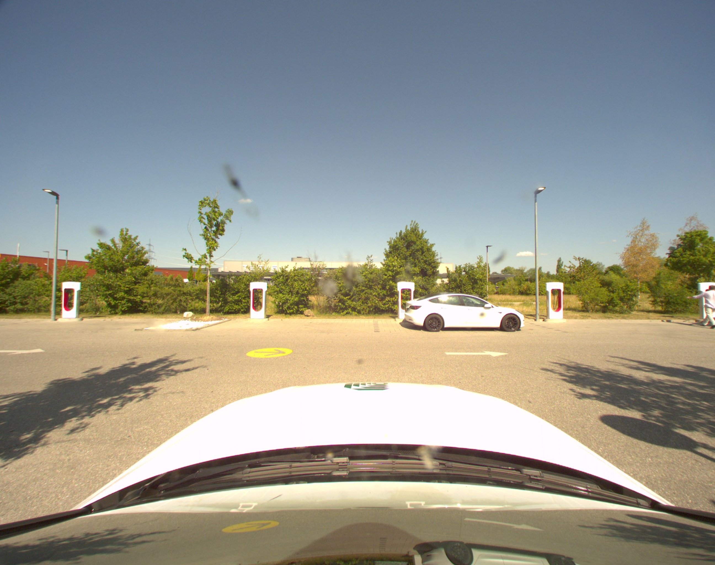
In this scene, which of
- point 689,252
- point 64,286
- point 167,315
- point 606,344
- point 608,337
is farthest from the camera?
point 689,252

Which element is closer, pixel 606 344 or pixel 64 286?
pixel 606 344

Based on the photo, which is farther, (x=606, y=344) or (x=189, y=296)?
(x=189, y=296)

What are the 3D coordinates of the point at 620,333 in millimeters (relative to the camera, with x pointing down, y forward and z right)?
(1833, 9488, 9140)

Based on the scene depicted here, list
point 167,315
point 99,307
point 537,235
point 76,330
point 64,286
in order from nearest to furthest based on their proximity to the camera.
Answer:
point 76,330
point 537,235
point 167,315
point 64,286
point 99,307

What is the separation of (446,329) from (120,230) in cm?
2340

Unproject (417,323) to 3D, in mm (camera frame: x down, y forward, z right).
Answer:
(1611, 10191, 2094)

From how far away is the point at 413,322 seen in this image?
33.7 feet

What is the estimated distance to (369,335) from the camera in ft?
29.2

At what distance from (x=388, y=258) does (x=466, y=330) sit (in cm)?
877

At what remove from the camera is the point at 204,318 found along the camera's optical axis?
12574 mm

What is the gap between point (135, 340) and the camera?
318 inches

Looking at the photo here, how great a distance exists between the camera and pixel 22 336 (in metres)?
8.80

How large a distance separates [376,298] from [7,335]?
46.8 feet

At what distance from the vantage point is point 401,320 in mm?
12424

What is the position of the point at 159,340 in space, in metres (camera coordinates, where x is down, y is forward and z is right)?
(1.75, 7.93, -6.01)

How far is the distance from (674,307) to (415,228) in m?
14.7

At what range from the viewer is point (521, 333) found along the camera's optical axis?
9.39 m

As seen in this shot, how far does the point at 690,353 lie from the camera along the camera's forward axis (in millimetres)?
6285

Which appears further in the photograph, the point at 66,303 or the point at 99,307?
the point at 99,307

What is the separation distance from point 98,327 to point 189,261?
4.29 metres

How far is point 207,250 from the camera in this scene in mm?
12821

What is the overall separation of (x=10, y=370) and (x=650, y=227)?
4817cm
